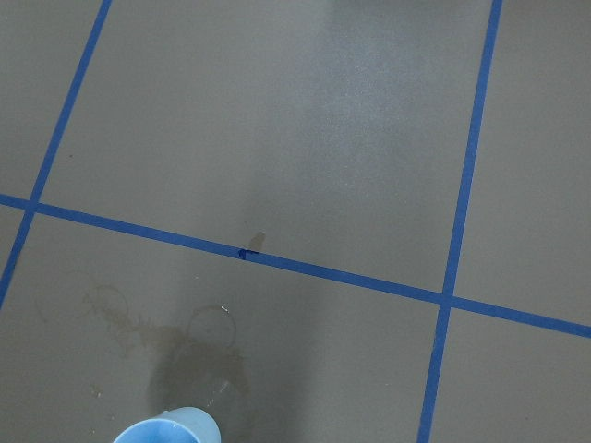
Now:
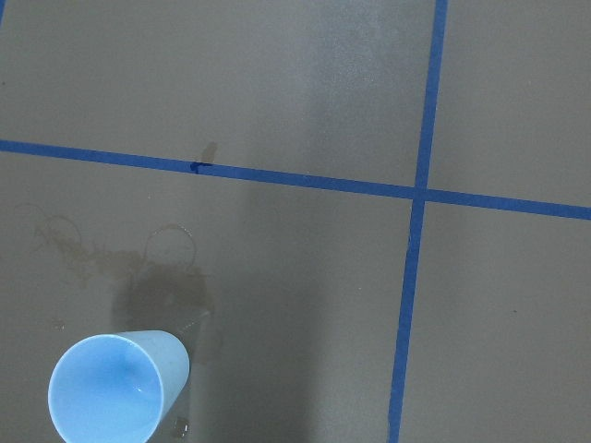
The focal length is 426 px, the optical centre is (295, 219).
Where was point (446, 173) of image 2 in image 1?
[471, 283]
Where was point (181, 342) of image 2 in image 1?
[214, 421]
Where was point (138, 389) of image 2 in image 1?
out of view
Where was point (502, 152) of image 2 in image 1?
[522, 269]
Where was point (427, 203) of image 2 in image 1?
[452, 309]
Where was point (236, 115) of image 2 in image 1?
[285, 210]
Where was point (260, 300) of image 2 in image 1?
[293, 386]
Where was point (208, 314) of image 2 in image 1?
[242, 395]
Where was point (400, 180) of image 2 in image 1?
[429, 285]
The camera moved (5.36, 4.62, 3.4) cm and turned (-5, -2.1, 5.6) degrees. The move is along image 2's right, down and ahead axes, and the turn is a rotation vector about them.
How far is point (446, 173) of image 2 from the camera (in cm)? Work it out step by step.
Same point in image 1: (471, 283)
Lens distortion: small
With the camera's turn undone = (471, 283) rotated by (5, 2.1, -5.6) degrees = (492, 228)
Disparity in y = 228 − 173 = 55 px
Pixels from centre = 228 − 219 = 9 px
Depth = (focal length × move down − pixels from centre × move ahead) / disparity = (426 × 4.62 − 9 × 3.4) / 55 = (1968.12 − 30.6) / 55 = 1937.52 / 55 = 35.2 cm
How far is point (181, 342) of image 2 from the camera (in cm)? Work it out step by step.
Same point in image 1: (214, 421)
Lens distortion: small
With the camera's turn undone = (214, 421) rotated by (5, 2.1, -5.6) degrees = (250, 382)
Disparity in x = 250 − 181 = 69 px
Pixels from centre = 250 − 295 = -45 px
Depth = (focal length × move right − pixels from centre × move ahead) / disparity = (426 × 5.36 − (-45) × 3.4) / 69 = (2283.36 − (-153)) / 69 = 2436.36 / 69 = 35.3 cm
